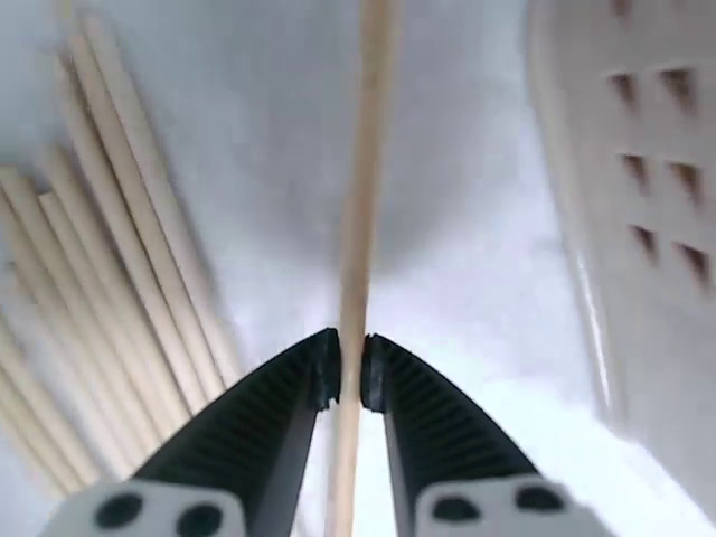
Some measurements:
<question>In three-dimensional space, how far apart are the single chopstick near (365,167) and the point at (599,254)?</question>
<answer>6.8 centimeters</answer>
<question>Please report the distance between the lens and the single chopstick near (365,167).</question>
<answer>13.1 centimeters</answer>
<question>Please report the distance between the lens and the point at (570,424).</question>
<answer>16.2 centimeters</answer>
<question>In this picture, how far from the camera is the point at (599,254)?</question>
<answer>13.8 centimeters</answer>
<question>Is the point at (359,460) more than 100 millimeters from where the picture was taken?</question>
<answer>Yes</answer>
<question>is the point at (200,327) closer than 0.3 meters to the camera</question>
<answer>Yes</answer>
